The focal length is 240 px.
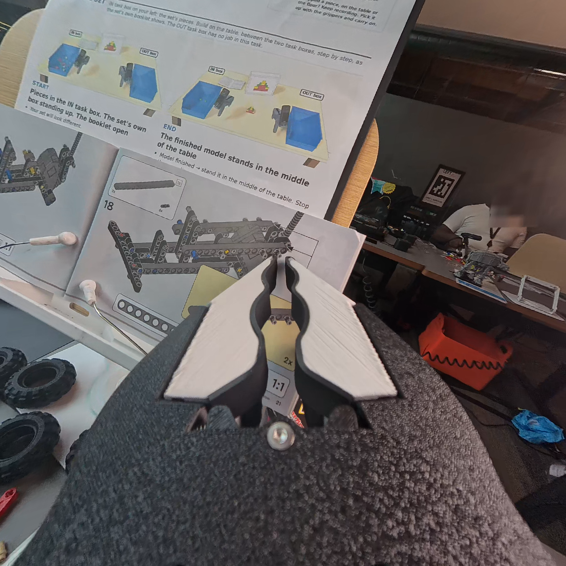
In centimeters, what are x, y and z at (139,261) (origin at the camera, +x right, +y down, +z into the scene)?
(-10.6, -1.6, 17.5)

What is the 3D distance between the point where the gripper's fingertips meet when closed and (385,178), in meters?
3.452

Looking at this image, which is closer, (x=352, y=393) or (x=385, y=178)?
(x=352, y=393)

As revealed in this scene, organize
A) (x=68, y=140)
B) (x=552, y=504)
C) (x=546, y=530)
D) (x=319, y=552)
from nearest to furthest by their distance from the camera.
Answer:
(x=319, y=552) → (x=68, y=140) → (x=552, y=504) → (x=546, y=530)

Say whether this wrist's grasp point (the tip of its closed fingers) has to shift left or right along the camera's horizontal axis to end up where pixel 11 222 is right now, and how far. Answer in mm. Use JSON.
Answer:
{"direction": "left", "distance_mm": 226}

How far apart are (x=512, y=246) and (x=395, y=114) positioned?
209.9 centimetres

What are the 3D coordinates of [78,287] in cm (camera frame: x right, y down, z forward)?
(-15.8, 0.3, 18.4)

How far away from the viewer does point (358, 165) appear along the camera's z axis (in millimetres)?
153

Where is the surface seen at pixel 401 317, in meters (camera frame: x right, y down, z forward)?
(0.957, 0.283, 1.926)

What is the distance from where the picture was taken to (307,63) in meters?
0.159

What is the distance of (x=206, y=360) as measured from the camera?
0.073m

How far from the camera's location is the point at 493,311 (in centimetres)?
124.7

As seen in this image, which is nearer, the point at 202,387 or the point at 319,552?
the point at 319,552

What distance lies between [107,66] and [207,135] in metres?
0.107

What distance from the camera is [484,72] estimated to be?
8.305 feet

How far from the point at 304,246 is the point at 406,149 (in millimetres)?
3507

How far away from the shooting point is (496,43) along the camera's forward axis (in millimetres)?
2246

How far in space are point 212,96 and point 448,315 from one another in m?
2.182

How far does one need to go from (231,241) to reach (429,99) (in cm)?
380.2

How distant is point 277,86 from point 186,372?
0.609 ft

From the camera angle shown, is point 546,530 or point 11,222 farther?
point 546,530

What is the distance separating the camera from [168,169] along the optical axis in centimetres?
17.1

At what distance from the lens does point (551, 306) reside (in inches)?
47.76

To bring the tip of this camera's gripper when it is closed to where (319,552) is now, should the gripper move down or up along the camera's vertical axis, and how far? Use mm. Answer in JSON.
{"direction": "down", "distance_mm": 57}

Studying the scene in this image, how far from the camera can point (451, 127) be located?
268.5 cm

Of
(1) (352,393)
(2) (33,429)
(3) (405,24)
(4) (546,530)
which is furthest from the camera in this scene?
(4) (546,530)

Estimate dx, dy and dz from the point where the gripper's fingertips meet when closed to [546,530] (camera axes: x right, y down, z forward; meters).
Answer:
(1.089, 1.037, 0.828)
